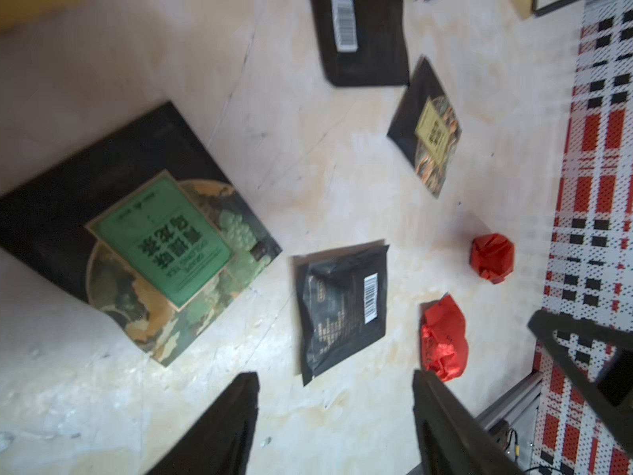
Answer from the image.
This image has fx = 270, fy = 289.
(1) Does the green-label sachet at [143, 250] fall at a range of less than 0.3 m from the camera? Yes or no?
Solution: Yes.
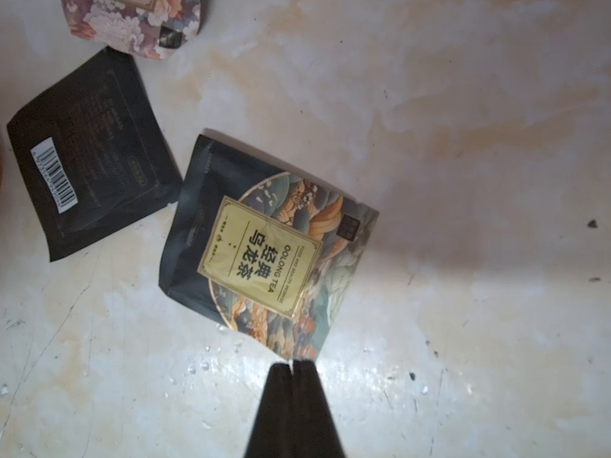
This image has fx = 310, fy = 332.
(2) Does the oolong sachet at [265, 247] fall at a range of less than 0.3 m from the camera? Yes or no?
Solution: Yes.
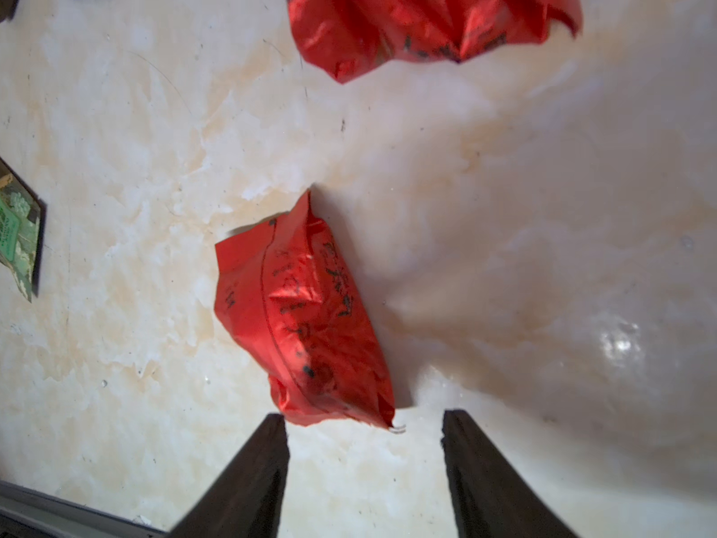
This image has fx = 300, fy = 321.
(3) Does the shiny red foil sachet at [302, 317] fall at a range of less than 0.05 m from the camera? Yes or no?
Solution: No.
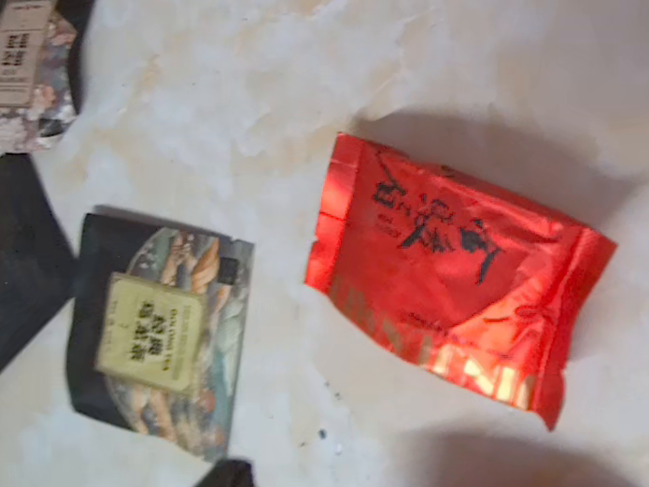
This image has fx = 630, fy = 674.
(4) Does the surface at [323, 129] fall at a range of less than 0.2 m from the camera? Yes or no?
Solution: No.
